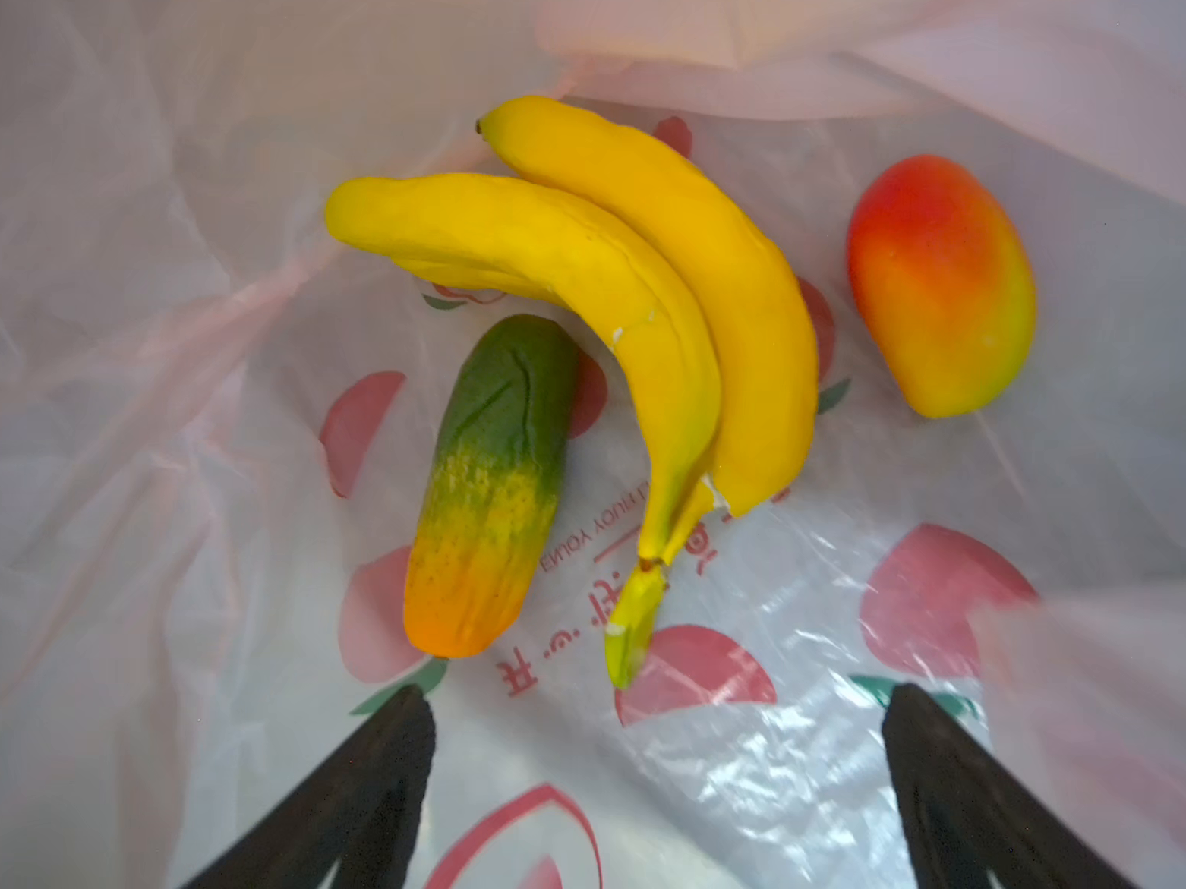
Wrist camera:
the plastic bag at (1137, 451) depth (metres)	0.173
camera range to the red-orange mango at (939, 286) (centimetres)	16.0
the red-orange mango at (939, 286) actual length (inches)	3.1
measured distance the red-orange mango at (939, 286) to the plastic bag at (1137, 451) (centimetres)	8.9
